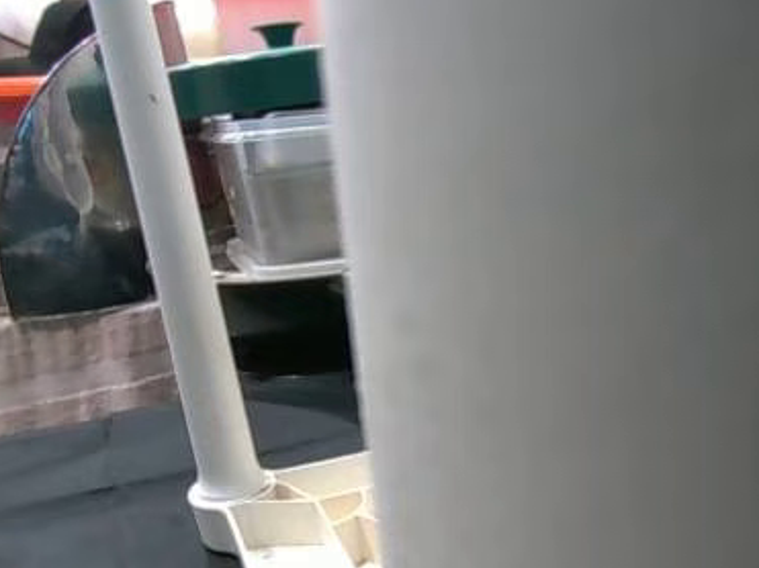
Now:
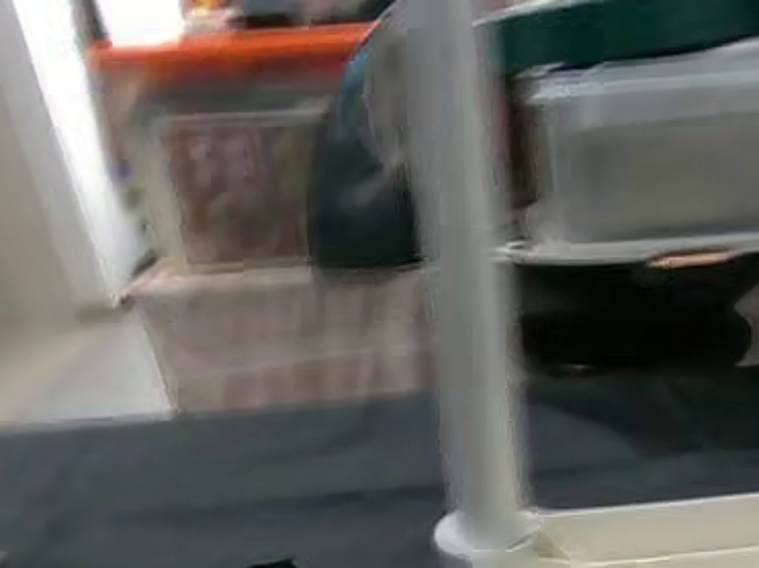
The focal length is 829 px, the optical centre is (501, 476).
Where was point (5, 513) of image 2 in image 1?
out of view
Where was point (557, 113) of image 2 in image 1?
[245, 153]
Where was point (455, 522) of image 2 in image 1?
[205, 483]
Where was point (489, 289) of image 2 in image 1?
[208, 287]
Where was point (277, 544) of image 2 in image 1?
[37, 540]
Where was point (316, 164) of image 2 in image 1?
[2, 211]
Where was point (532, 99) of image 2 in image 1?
[219, 142]
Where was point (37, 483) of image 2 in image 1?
out of view
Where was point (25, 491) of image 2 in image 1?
out of view
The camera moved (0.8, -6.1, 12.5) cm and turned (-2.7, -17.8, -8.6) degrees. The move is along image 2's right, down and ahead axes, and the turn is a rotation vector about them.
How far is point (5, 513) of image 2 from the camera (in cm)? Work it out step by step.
Match in image 1: out of view, so can't triangulate
Depth by eye ≈ 58.0 cm
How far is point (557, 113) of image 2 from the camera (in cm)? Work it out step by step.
Match in image 1: (245, 153)
Lens distortion: small
Corrected for the turn = (245, 153) rotated by (2.7, 17.8, 8.6) degrees = (560, 105)
Parallax in y = 105 - 113 = -8 px, too small to triangulate
Depth by eye ≈ 69.0 cm
